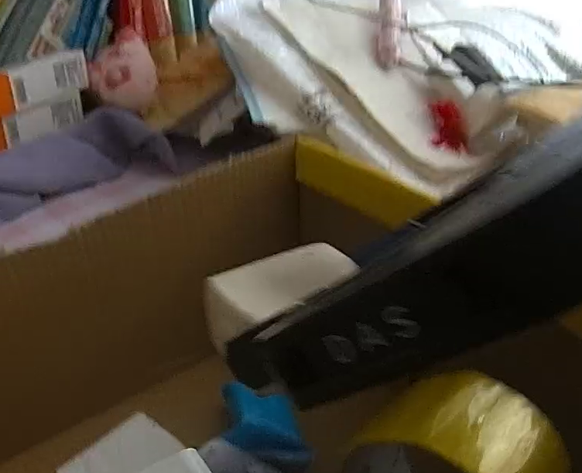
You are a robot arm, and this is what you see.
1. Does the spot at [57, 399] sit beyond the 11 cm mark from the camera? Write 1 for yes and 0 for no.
1
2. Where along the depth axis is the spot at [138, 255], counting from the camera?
25.9 cm
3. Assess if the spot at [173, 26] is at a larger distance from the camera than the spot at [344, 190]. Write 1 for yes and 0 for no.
1
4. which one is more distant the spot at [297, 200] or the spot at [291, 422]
the spot at [297, 200]
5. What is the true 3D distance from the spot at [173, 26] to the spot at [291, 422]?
59.4 cm
